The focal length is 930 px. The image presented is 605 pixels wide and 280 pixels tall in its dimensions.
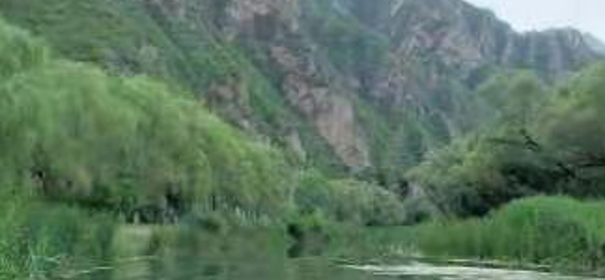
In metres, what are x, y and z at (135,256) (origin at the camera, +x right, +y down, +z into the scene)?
(-6.74, 4.78, 38.22)

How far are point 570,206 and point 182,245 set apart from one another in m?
24.5

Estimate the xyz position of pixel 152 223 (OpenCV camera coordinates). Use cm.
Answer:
(-1028, 580, 6499)

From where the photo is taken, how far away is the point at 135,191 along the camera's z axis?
193 feet

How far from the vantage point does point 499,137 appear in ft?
217

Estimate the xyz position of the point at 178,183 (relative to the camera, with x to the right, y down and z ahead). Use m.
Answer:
(-8.24, 3.00, 63.22)

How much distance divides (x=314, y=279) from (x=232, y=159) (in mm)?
46338

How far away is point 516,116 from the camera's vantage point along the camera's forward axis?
217ft

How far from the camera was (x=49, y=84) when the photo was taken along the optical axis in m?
47.2

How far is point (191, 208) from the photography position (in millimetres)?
68739

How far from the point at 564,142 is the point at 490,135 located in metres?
9.16

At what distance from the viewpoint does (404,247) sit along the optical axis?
188 ft

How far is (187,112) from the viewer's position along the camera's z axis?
73.8 meters

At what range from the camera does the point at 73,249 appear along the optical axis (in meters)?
27.1

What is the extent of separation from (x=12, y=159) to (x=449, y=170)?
143 ft

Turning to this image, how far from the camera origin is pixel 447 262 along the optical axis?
40342 mm

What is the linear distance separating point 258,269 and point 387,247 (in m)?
26.9
